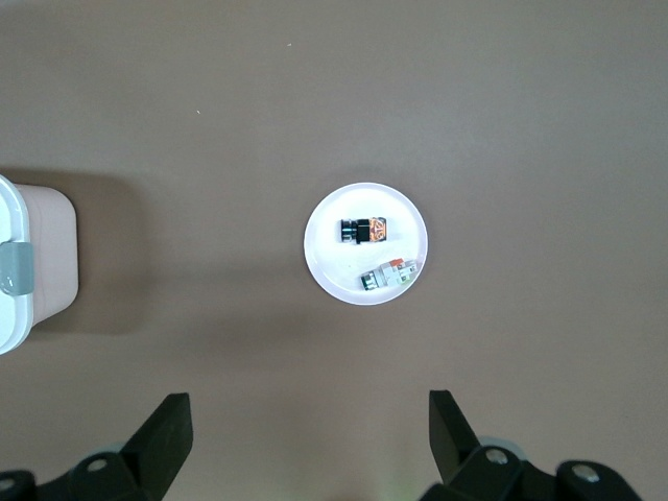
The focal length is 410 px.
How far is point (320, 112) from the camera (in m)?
0.60
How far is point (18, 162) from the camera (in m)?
0.62
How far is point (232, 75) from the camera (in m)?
0.60
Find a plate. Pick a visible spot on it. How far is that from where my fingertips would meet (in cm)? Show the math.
Where the fingertips would meet: pixel (309, 399), depth ≈ 16.4 cm
Plate: pixel (337, 263), depth ≈ 62.6 cm
Forward = object depth − fingertip depth = 62.6 − 16.4 = 46.2 cm
Right of the fingertips ≈ 1.3 cm
Down from the fingertips ≈ -4.2 cm
Total distance = √(forward² + right² + down²) = √(46.2² + 1.3² + (-4.2)²) = 46.4 cm
